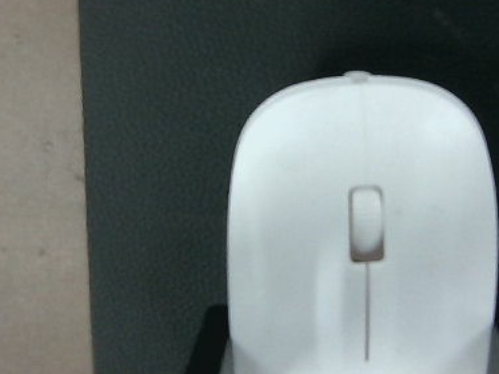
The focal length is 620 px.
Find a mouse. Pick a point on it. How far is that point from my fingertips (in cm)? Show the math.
Where the fingertips would meet: pixel (357, 336), depth ≈ 16.0 cm
Mouse: pixel (363, 207), depth ≈ 12.9 cm
Ahead = object depth - fingertip depth = 12.9 - 16.0 = -3.1 cm
Right of the fingertips ≈ -0.1 cm
Down from the fingertips ≈ -3.8 cm
Straight-line distance = sqrt(ahead^2 + right^2 + down^2) = sqrt((-3.1)^2 + (-0.1)^2 + (-3.8)^2) = 4.9 cm
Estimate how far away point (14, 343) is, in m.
0.17
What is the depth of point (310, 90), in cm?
12.8
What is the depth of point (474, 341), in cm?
13.6
